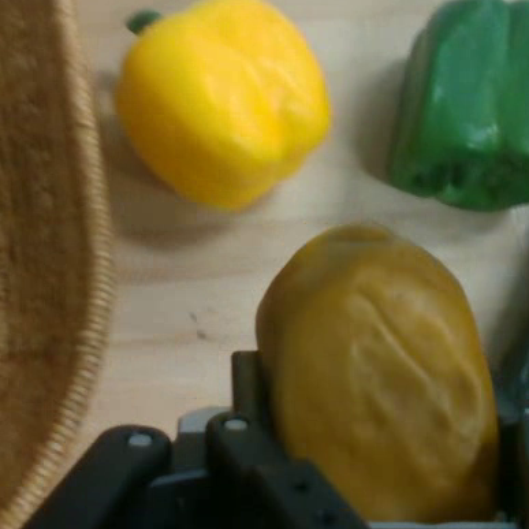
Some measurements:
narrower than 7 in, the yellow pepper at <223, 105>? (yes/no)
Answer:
yes
